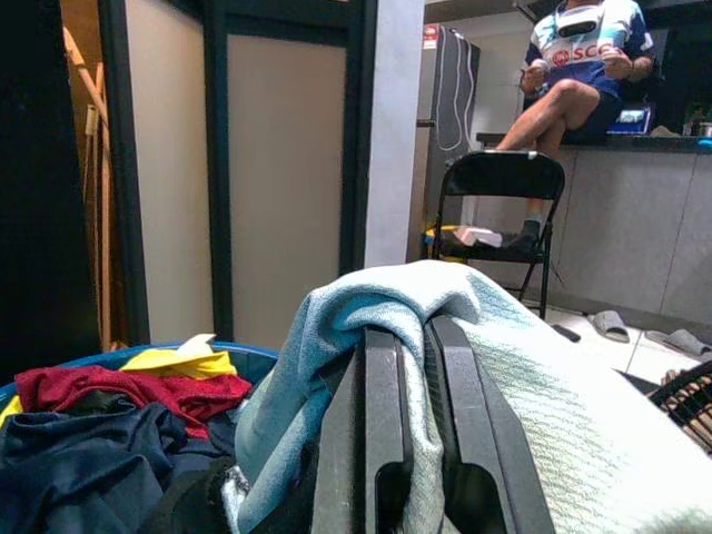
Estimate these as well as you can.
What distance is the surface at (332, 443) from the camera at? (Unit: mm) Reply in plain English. 70 millimetres.
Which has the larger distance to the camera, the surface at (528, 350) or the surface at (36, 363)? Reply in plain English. The surface at (36, 363), it's more distant.
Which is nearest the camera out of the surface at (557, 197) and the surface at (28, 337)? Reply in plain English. The surface at (28, 337).
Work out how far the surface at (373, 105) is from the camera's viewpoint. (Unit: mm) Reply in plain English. 1135 millimetres.
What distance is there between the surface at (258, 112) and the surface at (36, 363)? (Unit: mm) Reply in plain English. Straight line: 738 millimetres.
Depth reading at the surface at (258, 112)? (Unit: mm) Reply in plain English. That's 1023 millimetres.
